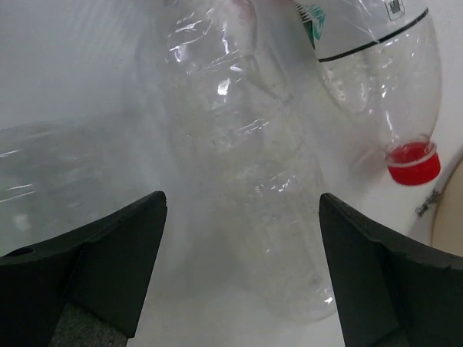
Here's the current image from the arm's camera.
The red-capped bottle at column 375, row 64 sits 10 centimetres from the gripper's fingertips.
